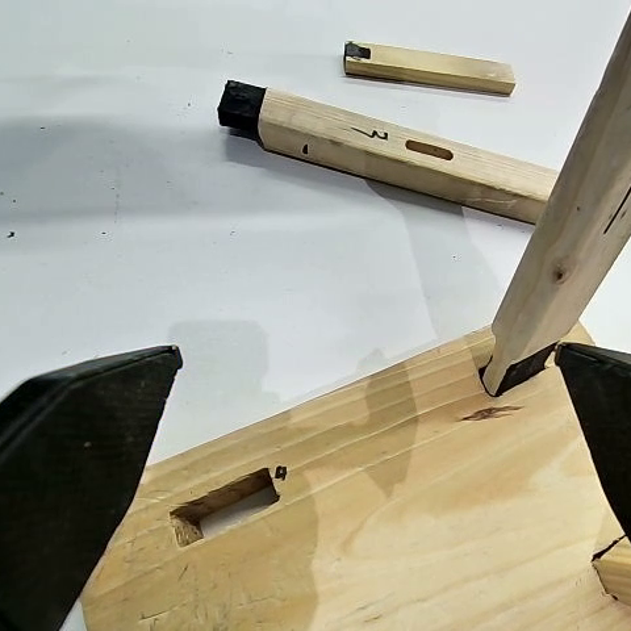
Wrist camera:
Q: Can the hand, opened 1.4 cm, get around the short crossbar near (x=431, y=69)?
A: Nope.
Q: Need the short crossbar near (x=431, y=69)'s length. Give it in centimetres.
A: 13.5 cm.
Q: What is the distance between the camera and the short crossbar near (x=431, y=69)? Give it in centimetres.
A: 30.2 cm.
